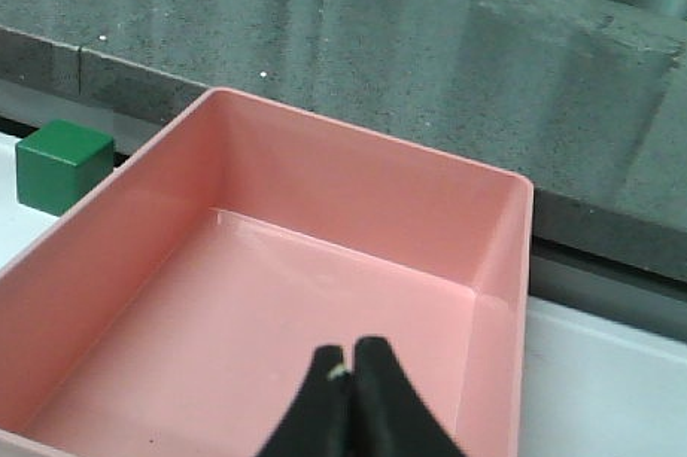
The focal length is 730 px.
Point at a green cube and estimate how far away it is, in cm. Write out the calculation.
Pixel: (64, 158)
Opposite edges: (47, 212), (74, 124)
Span in pixels = sqrt((74 - 47)^2 + (212 - 124)^2) = 92 px
True span ≈ 6.7 cm
Distance = focal length * true span / span in pixels = 730 * 6.7 / 92 = 53.2 cm
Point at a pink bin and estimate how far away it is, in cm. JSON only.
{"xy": [91, 399], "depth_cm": 39.5}
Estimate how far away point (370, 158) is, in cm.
51.9
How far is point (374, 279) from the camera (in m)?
0.536
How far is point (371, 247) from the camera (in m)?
0.555
